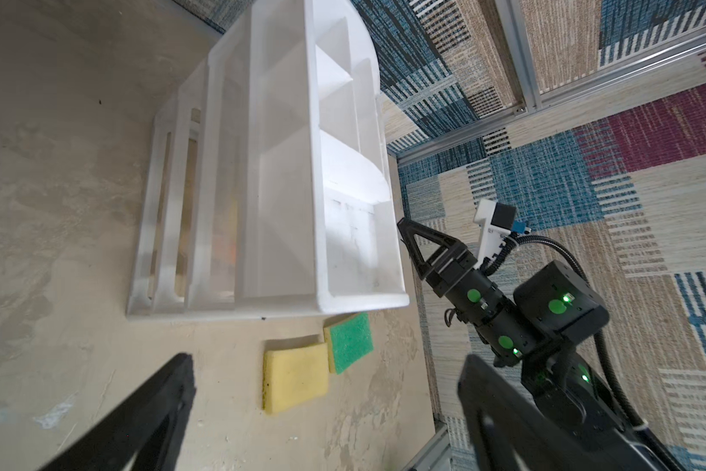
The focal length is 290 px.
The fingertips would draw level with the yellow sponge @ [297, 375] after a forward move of 20.0 cm.
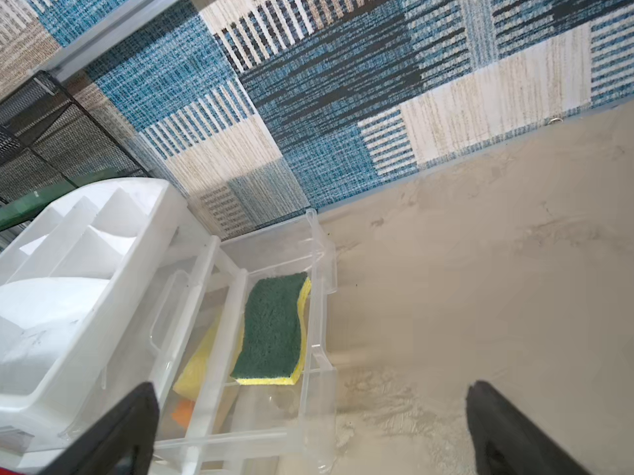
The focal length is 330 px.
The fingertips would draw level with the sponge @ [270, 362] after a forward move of 16.4 cm.
